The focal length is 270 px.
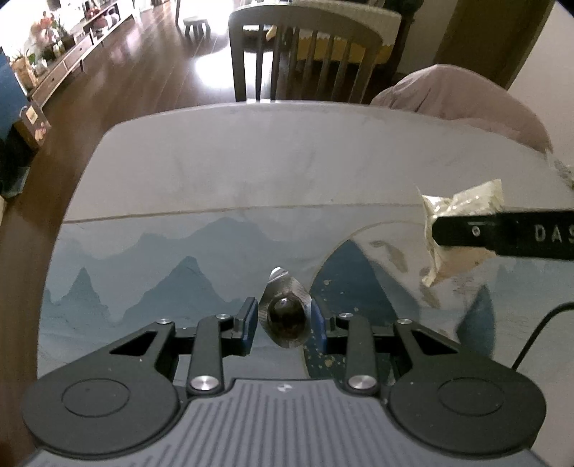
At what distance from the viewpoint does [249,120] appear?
1.130 feet

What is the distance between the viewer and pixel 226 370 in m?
0.22

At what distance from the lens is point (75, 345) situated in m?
0.21

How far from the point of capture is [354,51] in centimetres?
141.4

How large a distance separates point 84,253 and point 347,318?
0.981 ft

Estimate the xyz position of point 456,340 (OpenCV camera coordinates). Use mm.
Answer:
(191, 110, 238)

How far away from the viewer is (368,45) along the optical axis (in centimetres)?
57.0

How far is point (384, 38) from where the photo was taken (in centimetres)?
128.2

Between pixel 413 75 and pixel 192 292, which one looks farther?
pixel 413 75

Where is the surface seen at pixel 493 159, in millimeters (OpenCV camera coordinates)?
(387, -149, 364)

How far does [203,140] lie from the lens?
32.5 cm

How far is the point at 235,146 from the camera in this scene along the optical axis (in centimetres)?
32.2

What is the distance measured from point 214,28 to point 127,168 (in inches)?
108.14

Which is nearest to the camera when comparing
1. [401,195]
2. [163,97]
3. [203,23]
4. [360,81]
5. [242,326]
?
[242,326]

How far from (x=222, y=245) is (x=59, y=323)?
0.22 m

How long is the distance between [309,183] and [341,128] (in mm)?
113

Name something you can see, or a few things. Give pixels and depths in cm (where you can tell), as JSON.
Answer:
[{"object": "wooden chair", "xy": [308, 17], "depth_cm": 55.8}, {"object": "blue mountain-print mat", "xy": [143, 269], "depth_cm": 25.1}, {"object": "black cable", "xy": [538, 330]}, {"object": "table", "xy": [250, 172], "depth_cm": 30.7}]

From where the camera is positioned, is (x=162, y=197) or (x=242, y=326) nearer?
(x=242, y=326)
